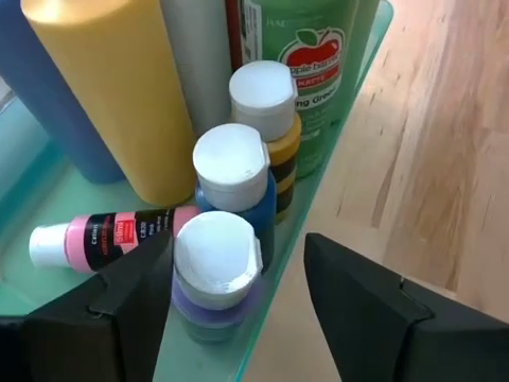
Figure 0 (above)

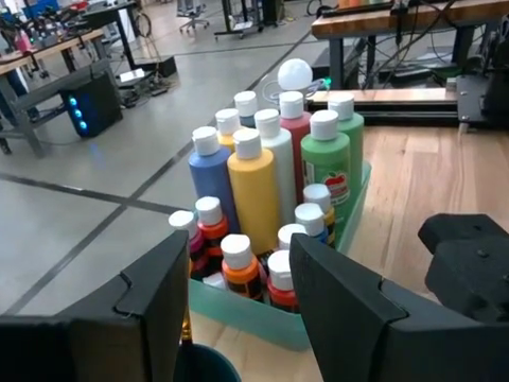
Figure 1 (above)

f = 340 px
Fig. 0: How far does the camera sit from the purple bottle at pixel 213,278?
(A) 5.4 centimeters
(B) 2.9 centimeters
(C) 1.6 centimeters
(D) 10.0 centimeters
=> D
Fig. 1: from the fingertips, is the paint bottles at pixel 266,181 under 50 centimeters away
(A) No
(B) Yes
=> B
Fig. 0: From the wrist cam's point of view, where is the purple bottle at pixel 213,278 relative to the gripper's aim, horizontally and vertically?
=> 0.9 centimeters left, 0.2 centimeters down
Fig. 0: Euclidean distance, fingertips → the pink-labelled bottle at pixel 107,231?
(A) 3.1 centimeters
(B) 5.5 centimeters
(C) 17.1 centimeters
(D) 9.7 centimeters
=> D
